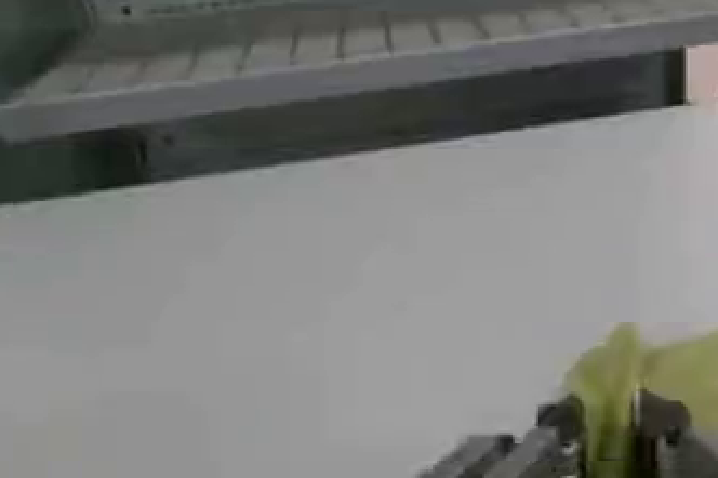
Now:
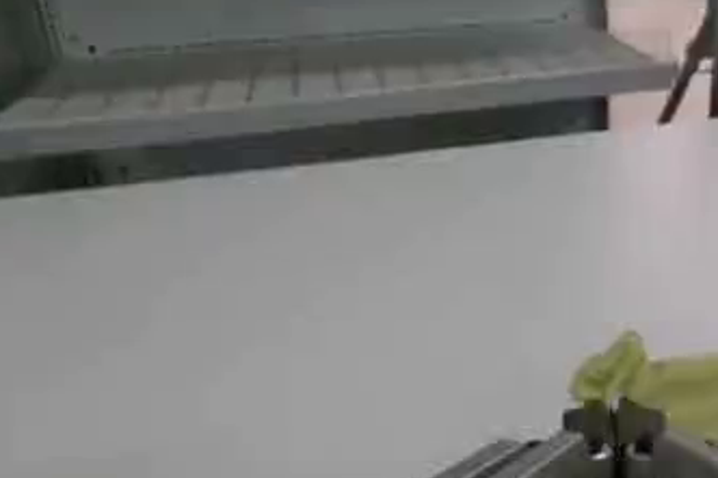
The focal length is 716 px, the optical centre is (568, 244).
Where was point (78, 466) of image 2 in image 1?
out of view
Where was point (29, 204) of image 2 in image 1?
[12, 215]
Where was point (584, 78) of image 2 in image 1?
[660, 29]
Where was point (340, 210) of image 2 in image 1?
[389, 223]
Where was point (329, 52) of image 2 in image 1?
[379, 6]
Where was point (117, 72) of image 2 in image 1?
[153, 35]
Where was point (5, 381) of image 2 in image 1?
out of view
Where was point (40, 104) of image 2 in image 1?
[70, 76]
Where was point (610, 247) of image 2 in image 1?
out of view
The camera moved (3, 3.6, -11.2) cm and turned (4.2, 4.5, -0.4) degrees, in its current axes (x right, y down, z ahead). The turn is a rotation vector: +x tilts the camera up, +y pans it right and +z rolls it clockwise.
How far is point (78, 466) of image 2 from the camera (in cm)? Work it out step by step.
Same point in image 1: out of view, so can't triangulate
Depth by eye ≈ 25.1 cm
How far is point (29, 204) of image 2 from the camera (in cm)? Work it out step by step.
Same point in image 1: (12, 215)
Lens distortion: too large to triangulate
Depth by eye ≈ 46.2 cm
